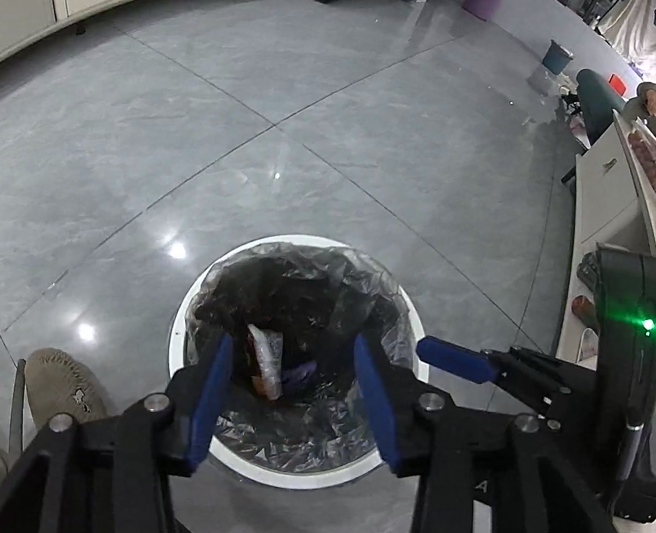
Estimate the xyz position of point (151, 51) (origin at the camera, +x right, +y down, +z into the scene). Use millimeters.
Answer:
(-566, -707, 820)

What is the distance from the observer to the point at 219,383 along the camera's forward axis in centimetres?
9.5

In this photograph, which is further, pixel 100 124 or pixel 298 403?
pixel 100 124

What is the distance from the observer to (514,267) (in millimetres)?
800

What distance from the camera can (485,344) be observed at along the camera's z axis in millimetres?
664

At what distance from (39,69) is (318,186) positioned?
42.04 inches

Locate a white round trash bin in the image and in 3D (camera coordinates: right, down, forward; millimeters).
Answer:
[190, 303], at (-119, 34, 274)

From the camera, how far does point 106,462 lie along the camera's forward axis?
59 millimetres

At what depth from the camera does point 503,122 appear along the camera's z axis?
1.203 meters

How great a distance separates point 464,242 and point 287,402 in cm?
60.5

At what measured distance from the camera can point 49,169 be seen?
0.548 meters

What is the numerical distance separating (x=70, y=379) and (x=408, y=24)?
81.71 inches

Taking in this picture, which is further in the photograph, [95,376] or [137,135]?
[137,135]

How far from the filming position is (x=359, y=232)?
27.43 inches

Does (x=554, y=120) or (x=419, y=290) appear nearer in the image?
(x=419, y=290)

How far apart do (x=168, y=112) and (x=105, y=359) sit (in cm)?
61.2

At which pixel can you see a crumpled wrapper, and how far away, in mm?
[265, 361], 346 mm

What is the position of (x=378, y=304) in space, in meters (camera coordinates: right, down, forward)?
(0.051, 0.038, 0.330)

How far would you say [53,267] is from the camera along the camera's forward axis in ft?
1.547
